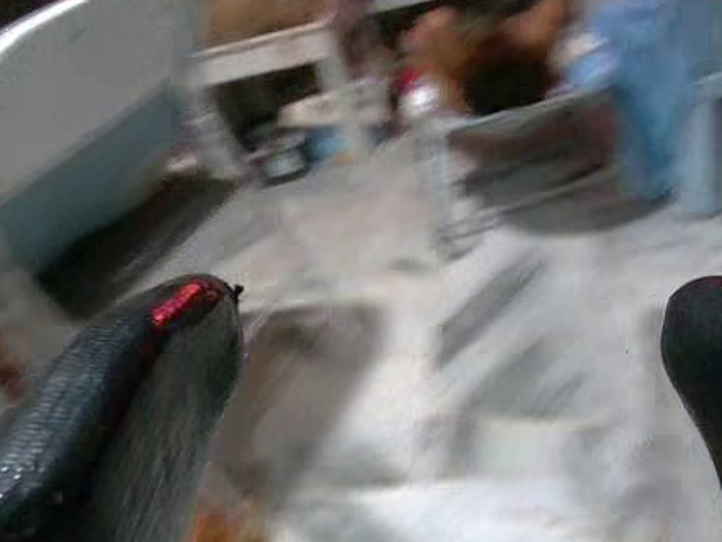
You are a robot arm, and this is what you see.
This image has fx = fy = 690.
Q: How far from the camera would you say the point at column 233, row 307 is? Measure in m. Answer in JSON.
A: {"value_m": 0.100}
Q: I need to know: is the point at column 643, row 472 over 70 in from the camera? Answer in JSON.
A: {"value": false}
